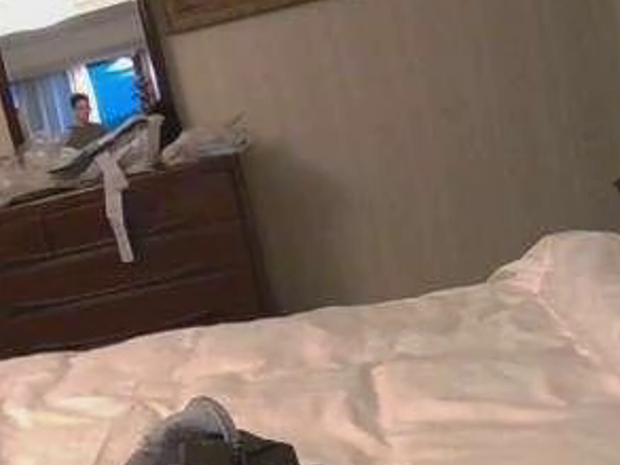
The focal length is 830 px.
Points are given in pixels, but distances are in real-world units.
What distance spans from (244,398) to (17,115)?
262.3 centimetres

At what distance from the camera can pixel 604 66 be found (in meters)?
3.543

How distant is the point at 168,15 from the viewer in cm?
342.1

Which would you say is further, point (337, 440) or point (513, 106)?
point (513, 106)

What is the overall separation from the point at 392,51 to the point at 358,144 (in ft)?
1.306

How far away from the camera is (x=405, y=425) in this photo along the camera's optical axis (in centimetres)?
100.2

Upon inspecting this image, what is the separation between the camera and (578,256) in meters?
1.376

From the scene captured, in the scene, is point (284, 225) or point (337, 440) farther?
point (284, 225)

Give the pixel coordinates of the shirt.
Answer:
[199,423]

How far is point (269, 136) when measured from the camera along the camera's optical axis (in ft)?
11.556

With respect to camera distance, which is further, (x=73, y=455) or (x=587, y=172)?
(x=587, y=172)

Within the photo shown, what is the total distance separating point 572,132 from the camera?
11.728 ft

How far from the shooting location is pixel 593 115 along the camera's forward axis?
3.568 m

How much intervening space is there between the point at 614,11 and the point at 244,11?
4.816ft

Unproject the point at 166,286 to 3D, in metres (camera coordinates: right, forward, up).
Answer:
(-0.545, 3.079, -0.204)

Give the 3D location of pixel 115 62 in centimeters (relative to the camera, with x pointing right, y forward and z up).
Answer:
(-81.4, 340.4, 71.0)

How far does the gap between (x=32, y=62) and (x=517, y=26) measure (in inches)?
78.11

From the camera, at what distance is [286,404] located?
1116mm
